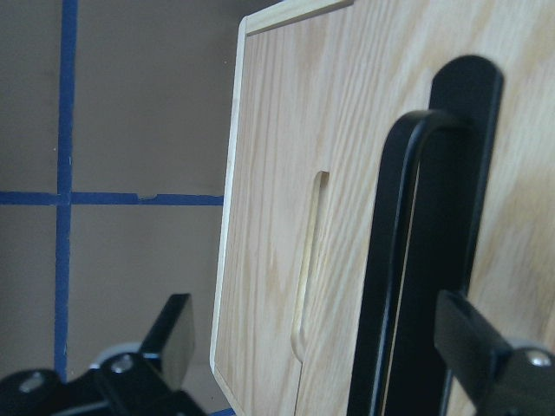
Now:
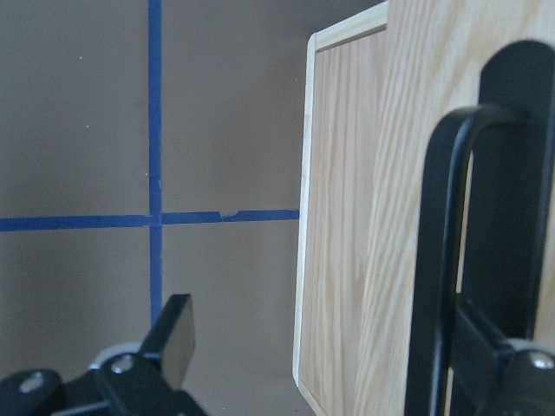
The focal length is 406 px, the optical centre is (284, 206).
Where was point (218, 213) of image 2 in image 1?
[135, 195]
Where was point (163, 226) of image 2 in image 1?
[72, 206]
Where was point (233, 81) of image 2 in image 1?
[157, 58]
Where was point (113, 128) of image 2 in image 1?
[17, 96]
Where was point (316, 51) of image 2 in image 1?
[247, 35]
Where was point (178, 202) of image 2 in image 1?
[90, 181]
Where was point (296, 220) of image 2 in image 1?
[218, 206]
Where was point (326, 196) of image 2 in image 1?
[248, 183]
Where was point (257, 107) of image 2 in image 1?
[182, 87]
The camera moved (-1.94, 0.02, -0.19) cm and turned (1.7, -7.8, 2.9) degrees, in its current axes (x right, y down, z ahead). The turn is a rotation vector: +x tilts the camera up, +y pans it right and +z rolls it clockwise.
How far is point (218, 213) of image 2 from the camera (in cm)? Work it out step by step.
In image 1: (135, 195)
Lens distortion: small
Without the rotation = (135, 195) rotated by (-1.7, 7.8, -2.9) degrees = (195, 213)
Disparity in x = 195 - 218 = -23 px
Pixels from centre = 195 - 284 = -89 px
Depth = (focal length · move right - pixels from centre · move ahead) / disparity = (406 · (-1.94) - (-89) · (-0.19)) / (-23) = (-787.64 - 16.91) / (-23) = -804.55 / (-23) = 35.0 cm
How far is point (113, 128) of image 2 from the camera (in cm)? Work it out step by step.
In image 1: (17, 96)
Lens distortion: small
Without the rotation = (17, 96) rotated by (-1.7, 7.8, -2.9) degrees = (87, 128)
Disparity in x = 87 - 113 = -26 px
Pixels from centre = 87 - 284 = -197 px
Depth = (focal length · move right - pixels from centre · move ahead) / disparity = (406 · (-1.94) - (-197) · (-0.19)) / (-26) = (-787.64 - 37.43) / (-26) = -825.07 / (-26) = 31.7 cm
